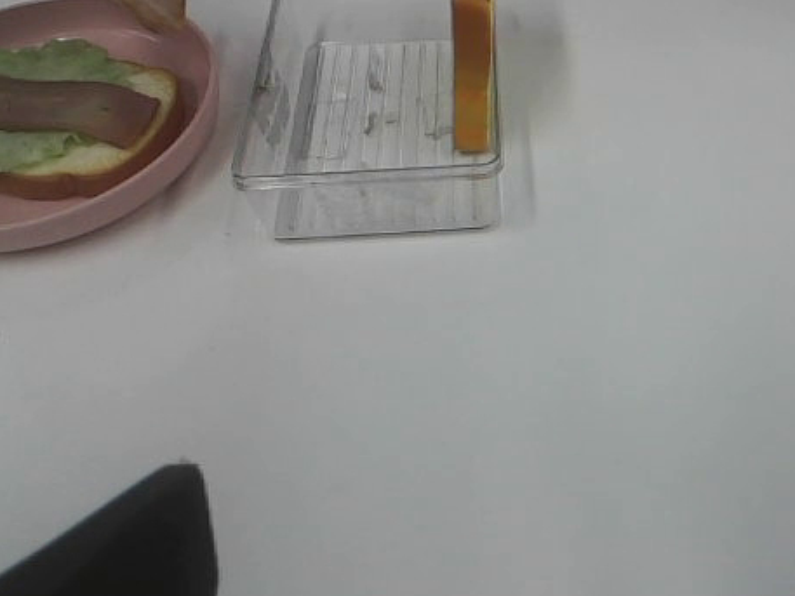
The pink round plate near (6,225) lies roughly 41 centimeters from the fingertips.
